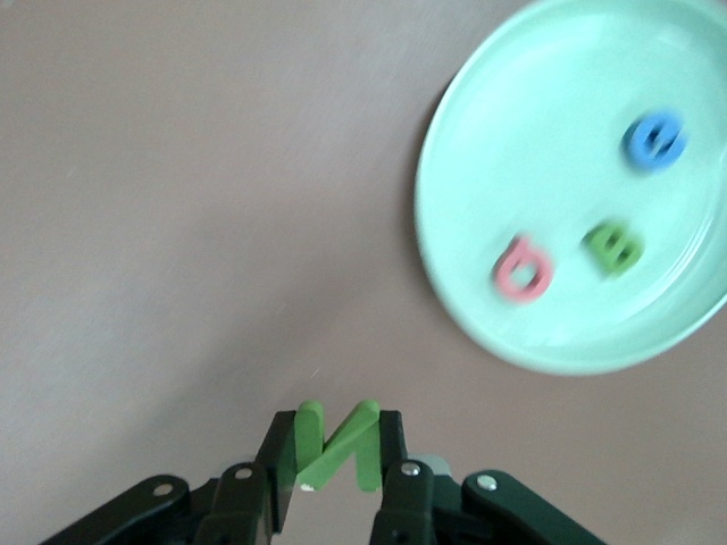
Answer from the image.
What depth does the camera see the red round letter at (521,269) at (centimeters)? 25.4 centimeters
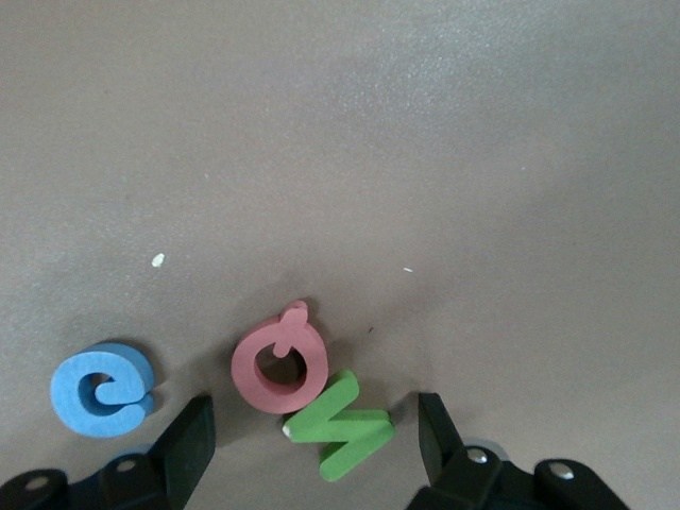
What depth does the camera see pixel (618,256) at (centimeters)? 14.8 centimeters
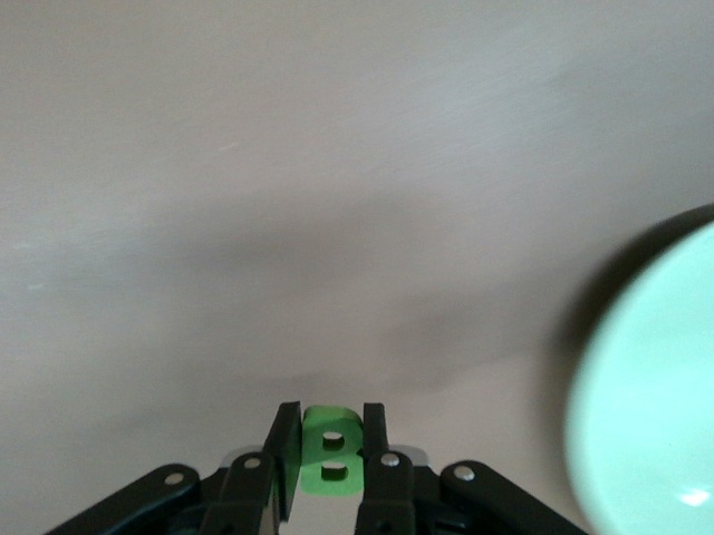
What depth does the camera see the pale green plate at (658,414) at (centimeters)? 21.1 centimeters
